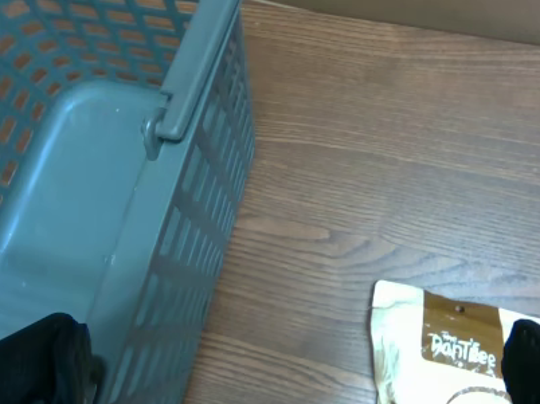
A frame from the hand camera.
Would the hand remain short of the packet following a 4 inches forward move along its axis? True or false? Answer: true
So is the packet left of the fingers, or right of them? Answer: right
